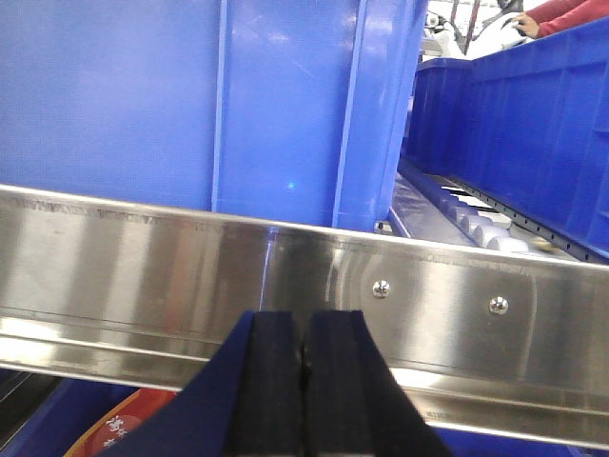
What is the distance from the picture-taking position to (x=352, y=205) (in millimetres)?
264

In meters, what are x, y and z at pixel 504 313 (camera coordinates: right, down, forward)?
(0.107, 0.055, 0.241)

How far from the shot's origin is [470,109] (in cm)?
59.7

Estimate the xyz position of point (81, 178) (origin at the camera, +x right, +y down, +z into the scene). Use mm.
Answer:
(-117, -15, 260)

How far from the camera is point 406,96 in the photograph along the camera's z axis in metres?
0.247

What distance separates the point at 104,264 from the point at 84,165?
0.056 m

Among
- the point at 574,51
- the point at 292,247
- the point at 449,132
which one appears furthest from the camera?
the point at 449,132

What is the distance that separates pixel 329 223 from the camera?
264 mm

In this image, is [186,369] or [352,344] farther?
[186,369]

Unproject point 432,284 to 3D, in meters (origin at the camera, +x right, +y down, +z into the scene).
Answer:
(0.069, 0.039, 0.235)

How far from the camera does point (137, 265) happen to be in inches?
9.69

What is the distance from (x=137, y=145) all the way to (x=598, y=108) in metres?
0.298

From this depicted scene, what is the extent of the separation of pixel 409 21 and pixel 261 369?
0.204 meters

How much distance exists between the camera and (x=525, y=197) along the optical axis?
394 millimetres

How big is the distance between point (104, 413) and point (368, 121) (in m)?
0.749

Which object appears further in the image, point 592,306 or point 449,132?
point 449,132

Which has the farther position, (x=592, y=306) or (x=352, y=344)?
(x=592, y=306)

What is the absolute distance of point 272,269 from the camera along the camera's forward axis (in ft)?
0.791

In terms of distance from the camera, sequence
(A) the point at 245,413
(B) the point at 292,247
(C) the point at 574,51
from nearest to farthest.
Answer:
(A) the point at 245,413, (B) the point at 292,247, (C) the point at 574,51

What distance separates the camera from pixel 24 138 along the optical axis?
0.258m

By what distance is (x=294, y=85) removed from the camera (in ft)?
0.802

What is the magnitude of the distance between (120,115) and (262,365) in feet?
0.651

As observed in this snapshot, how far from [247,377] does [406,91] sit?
197 mm
